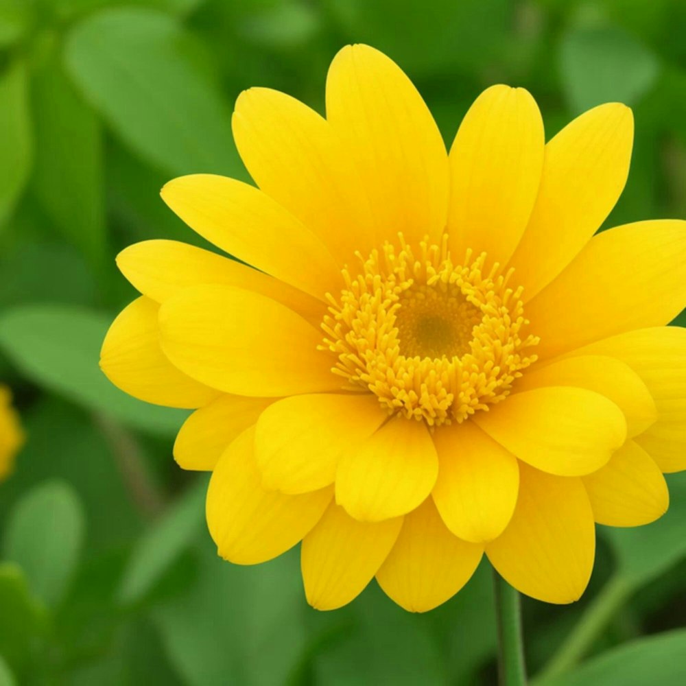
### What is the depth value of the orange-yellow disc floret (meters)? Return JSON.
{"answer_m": 0.185}

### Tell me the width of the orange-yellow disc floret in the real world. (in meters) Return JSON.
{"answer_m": 0.023}

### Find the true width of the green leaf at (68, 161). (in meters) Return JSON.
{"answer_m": 0.011}

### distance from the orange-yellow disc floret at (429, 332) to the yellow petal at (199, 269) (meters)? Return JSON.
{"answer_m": 0.032}

